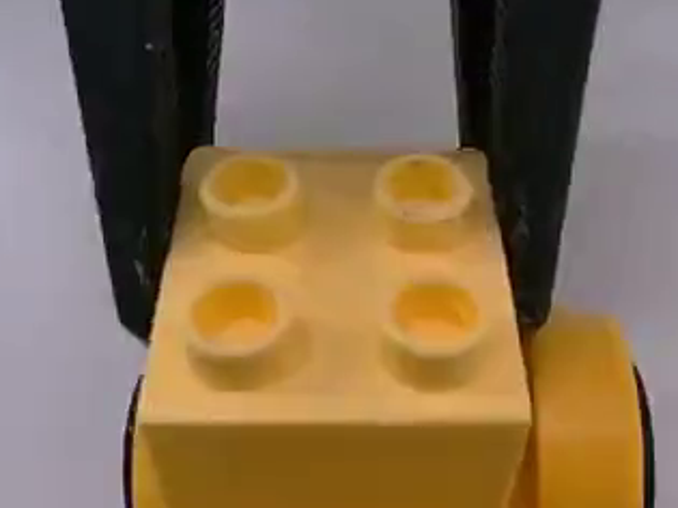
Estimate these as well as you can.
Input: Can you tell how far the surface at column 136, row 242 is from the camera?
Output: 3.2 in
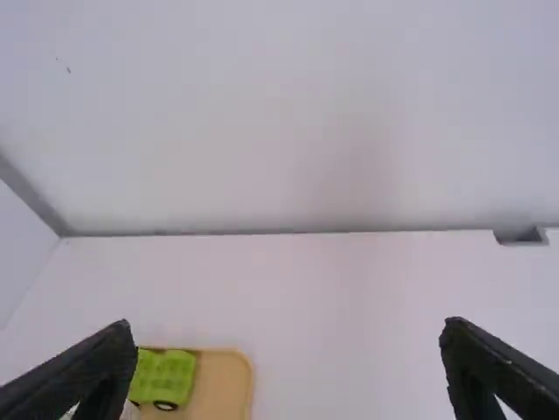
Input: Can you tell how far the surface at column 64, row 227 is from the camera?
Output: 24.4 in
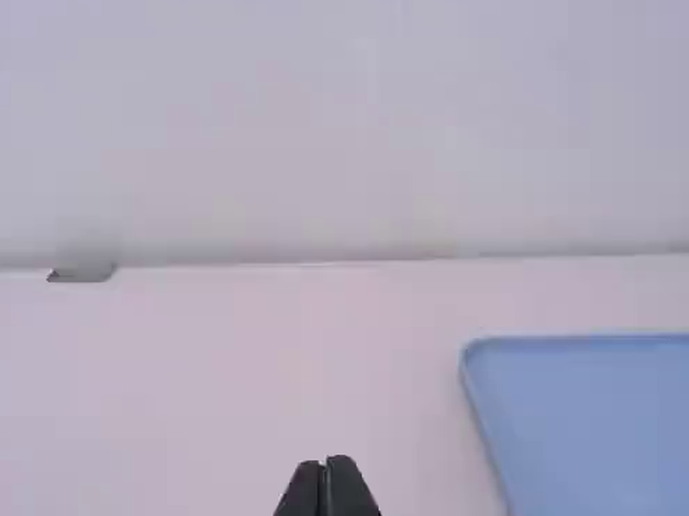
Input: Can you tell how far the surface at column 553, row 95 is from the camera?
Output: 21.1 in
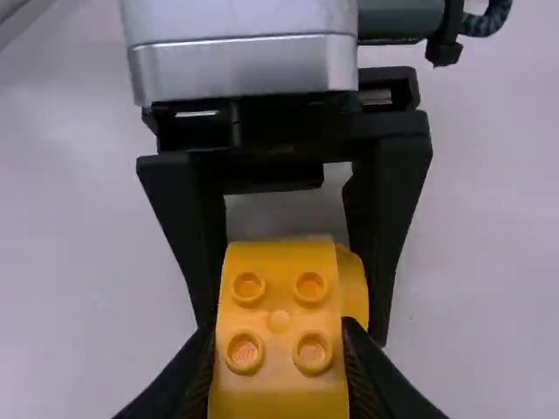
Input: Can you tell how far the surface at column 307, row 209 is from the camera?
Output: 7.1 in
